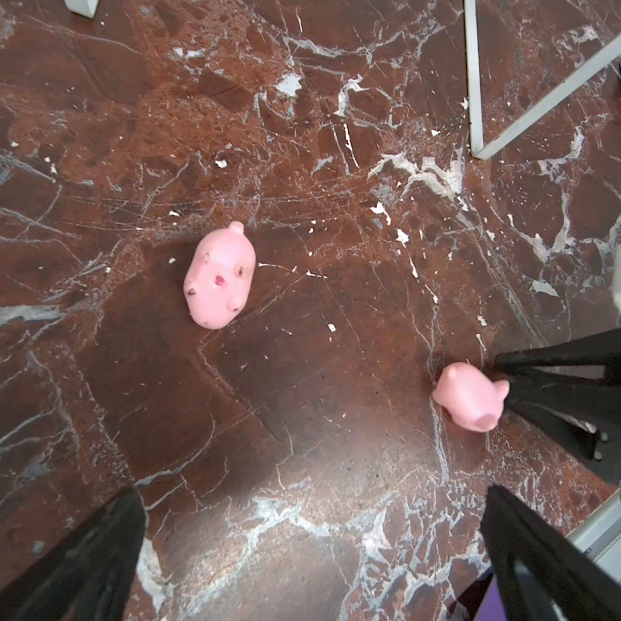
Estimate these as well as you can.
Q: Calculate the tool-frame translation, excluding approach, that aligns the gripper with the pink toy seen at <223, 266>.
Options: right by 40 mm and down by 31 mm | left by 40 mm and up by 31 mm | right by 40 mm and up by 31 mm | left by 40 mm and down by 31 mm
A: left by 40 mm and up by 31 mm
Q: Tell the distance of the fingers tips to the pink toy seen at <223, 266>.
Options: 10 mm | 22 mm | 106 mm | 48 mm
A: 106 mm
